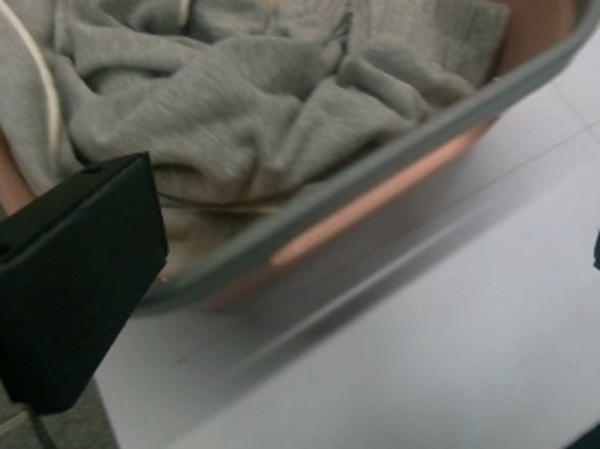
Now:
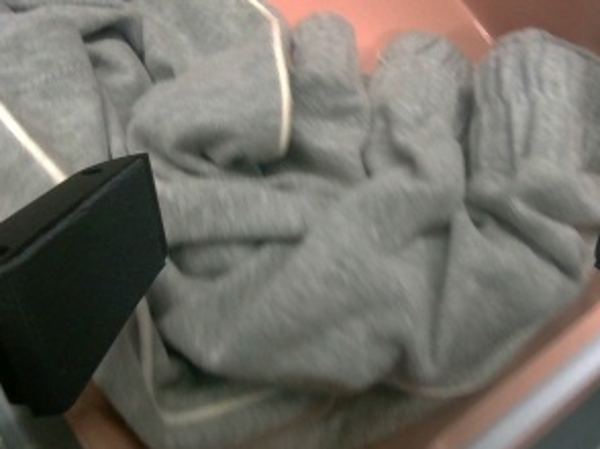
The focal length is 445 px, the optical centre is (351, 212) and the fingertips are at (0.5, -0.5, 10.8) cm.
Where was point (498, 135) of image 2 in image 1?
[362, 27]
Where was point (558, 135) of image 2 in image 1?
[407, 27]
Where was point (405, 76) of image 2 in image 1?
out of view
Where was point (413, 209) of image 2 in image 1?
[277, 54]
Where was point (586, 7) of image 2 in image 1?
out of view
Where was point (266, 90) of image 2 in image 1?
out of view
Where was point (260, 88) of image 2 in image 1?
out of view
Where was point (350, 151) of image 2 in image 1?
[242, 30]
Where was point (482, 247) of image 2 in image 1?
[333, 88]
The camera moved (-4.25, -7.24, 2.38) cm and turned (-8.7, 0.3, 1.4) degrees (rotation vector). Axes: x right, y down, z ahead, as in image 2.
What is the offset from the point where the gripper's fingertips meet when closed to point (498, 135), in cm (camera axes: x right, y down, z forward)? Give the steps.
Same point in image 1: (362, 27)
Lens distortion: small
Corrected for the turn = (362, 27) rotated by (8.7, -0.3, -1.4) degrees = (355, -58)
Disparity in y = -58 − 135 = -193 px
Pixels from centre = -58 − 212 = -270 px
Depth = (focal length × move down − pixels from centre × move ahead) / disparity = (445 × (-7.24) − (-270) × 2.38) / (-193) = (-3221.8 − (-642.6)) / (-193) = -2579.2 / (-193) = 13.4 cm
Right of the camera = (x − centre x) × depth / focal length = (498 − 351) × 13.4 / 445 = 4.4 cm
Down from the camera = (y − centre y) × depth / focal length = (135 − 212) × 13.4 / 445 = -2.3 cm
Offset = (right, down, depth) − fingertips = (4.4, -2.3, 13.4) − (0.5, -0.5, 10.8) = (3.9, -1.8, 2.6) cm
Would closing now pinch that exact spot? no
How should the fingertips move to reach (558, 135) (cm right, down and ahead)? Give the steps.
Same point in image 1: (407, 27)
Lens distortion: small
Corrected for the turn = (407, 27) rotated by (8.7, -0.3, -1.4) degrees = (403, -60)
Disparity in y = -60 − 135 = -195 px
Pixels from centre = -60 − 212 = -272 px
Depth = (focal length × move down − pixels from centre × move ahead) / disparity = (445 × (-7.24) − (-272) × 2.38) / (-195) = (-3221.8 − (-647.36)) / (-195) = -2574.44 / (-195) = 13.2 cm
Right of the camera = (x − centre x) × depth / focal length = (558 − 351) × 13.2 / 445 = 6.1 cm
Down from the camera = (y − centre y) × depth / focal length = (135 − 212) × 13.2 / 445 = -2.3 cm
Offset = (right, down, depth) − fingertips = (6.1, -2.3, 13.2) − (0.5, -0.5, 10.8) = (5.6, -1.8, 2.4) cm
Would closing now pinch that exact spot? no
